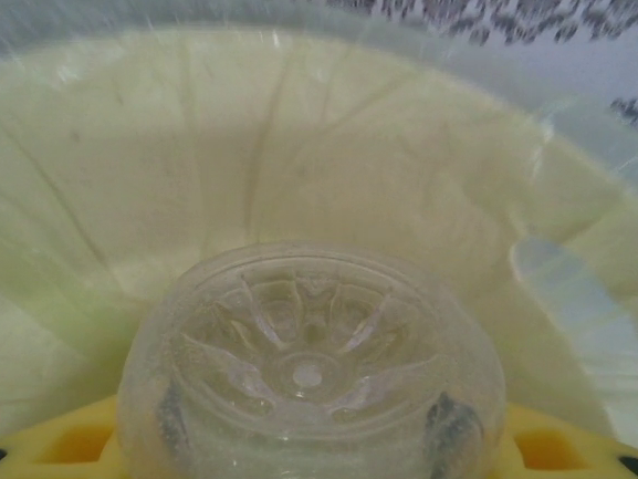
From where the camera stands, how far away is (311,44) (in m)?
0.120

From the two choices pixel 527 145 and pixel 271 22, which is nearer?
pixel 527 145

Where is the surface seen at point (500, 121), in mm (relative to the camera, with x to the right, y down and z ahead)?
(46, -30, 111)

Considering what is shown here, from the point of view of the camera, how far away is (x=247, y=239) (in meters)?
0.213

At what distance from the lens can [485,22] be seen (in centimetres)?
28.6

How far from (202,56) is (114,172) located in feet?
0.188

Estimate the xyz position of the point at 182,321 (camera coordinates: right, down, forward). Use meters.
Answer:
(-0.027, 0.016, 0.085)

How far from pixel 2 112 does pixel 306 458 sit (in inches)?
4.90

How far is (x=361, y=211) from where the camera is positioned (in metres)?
0.173

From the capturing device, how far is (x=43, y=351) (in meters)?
0.198

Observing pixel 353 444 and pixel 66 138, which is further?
pixel 66 138

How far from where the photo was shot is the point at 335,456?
63 millimetres

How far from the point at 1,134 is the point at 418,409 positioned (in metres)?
0.134

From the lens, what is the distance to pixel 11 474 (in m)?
0.056

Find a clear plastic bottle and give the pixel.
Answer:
(310, 362)

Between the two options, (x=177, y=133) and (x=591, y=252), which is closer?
(x=591, y=252)

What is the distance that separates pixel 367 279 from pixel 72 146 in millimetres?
106

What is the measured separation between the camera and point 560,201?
113mm
